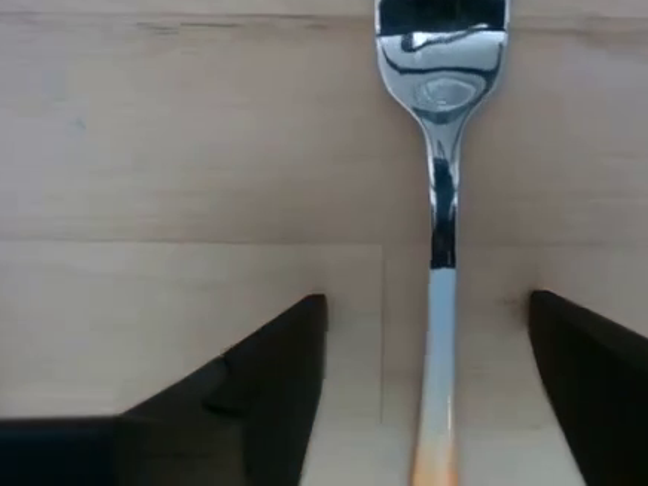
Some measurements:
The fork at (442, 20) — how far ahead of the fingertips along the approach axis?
0.6 centimeters.
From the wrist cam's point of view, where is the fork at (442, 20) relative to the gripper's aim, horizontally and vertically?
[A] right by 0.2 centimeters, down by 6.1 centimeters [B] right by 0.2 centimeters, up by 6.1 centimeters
B
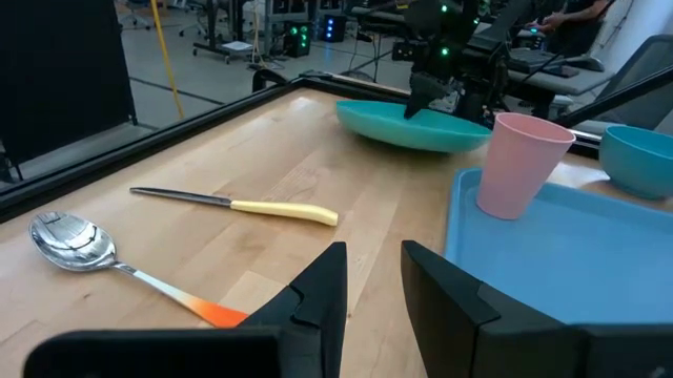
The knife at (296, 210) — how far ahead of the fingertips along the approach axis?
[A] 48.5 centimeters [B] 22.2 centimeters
B
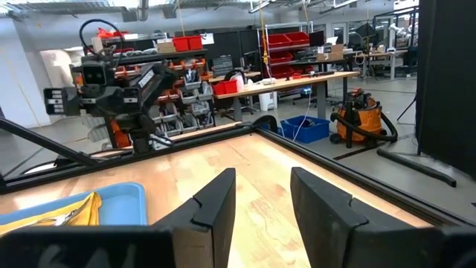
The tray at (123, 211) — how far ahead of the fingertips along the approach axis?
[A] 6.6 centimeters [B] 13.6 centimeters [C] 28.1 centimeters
C
